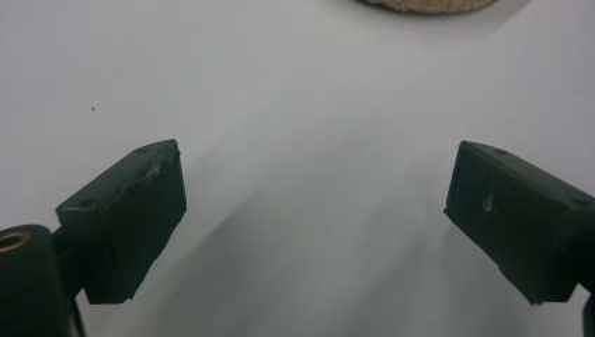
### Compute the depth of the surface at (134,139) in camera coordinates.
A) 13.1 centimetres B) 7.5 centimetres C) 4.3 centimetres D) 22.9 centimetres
A)

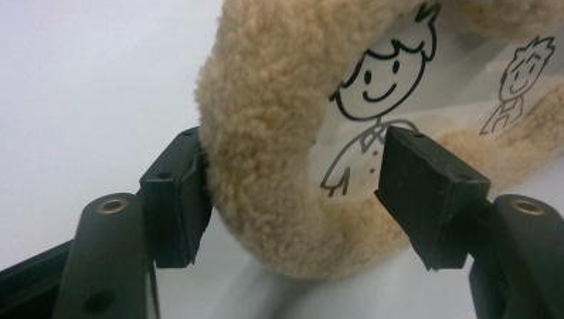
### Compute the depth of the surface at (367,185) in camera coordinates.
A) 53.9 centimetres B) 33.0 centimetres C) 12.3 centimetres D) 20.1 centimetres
C)

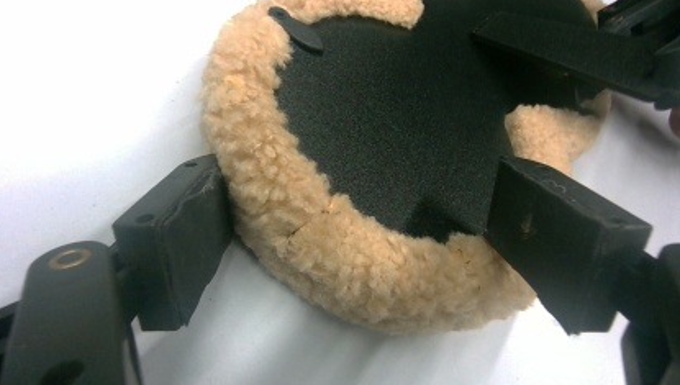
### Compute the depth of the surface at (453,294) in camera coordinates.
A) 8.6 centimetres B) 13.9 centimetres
A)

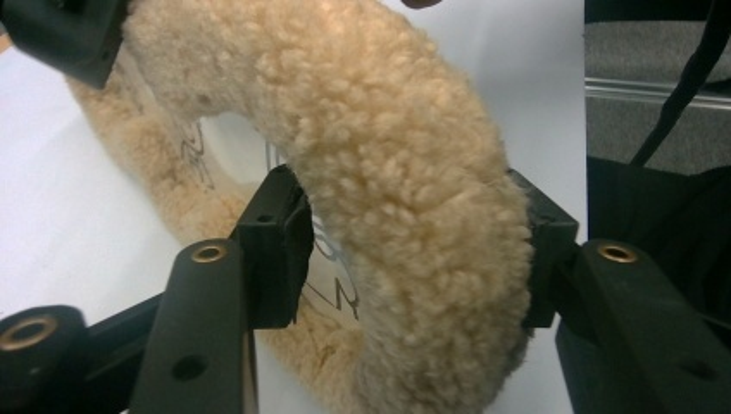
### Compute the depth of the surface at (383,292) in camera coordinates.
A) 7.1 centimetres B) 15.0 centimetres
A)

